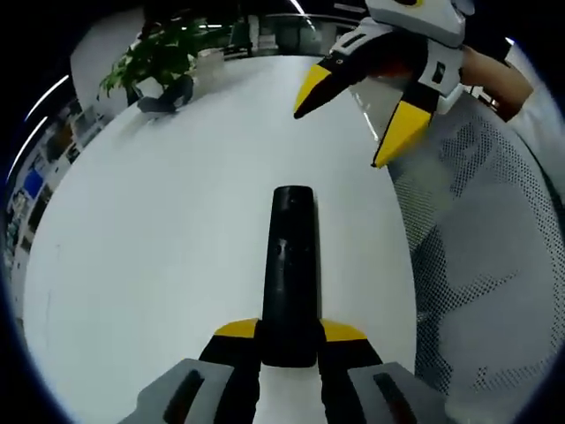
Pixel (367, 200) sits 8 in from the camera.
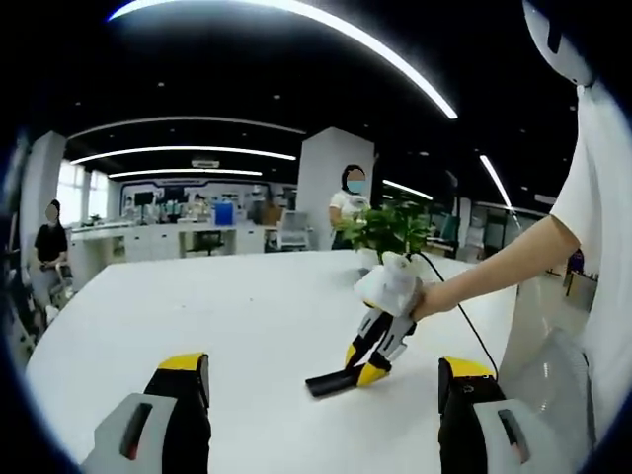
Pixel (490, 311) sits 22 in from the camera.
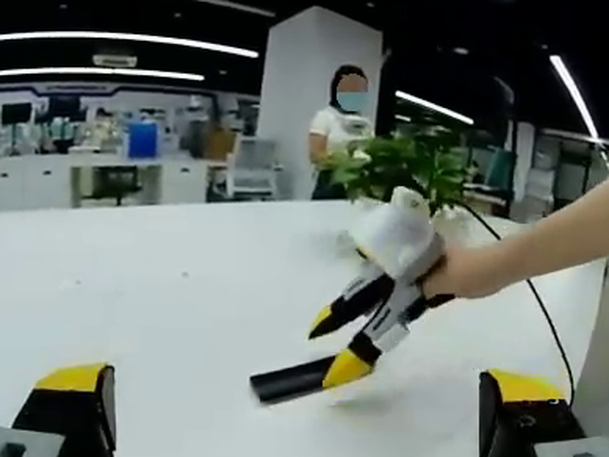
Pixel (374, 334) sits 12 in from the camera.
